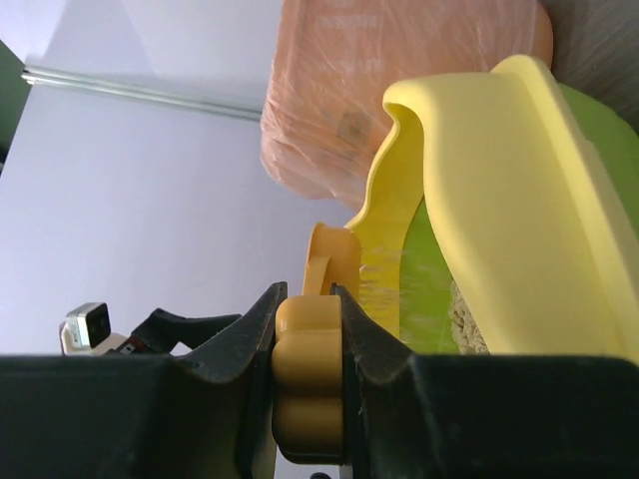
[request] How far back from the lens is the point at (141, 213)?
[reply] 93.7 centimetres.
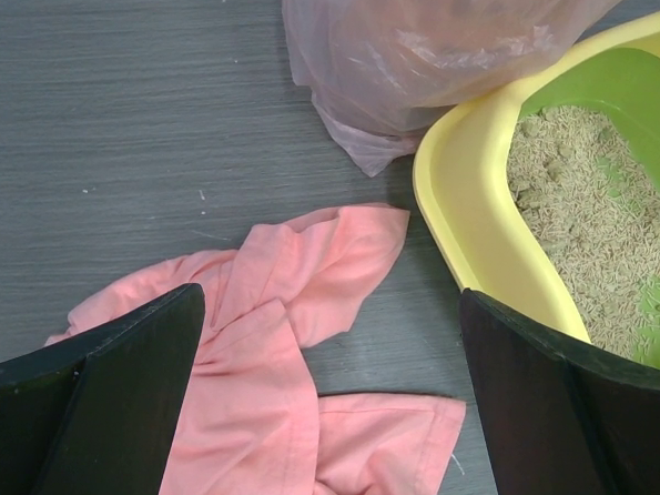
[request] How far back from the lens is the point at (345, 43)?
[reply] 29.7 centimetres.
